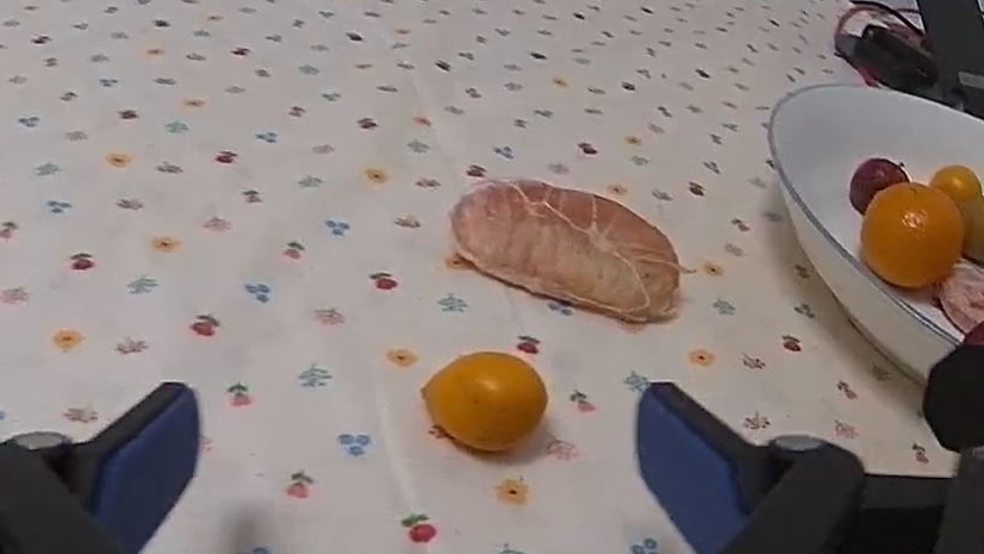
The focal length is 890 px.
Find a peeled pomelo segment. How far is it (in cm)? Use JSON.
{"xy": [560, 243], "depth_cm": 26.2}
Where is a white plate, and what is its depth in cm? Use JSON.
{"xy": [824, 130], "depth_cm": 33.1}
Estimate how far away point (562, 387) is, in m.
0.230
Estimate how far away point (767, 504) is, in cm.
8.4
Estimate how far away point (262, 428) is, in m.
0.201
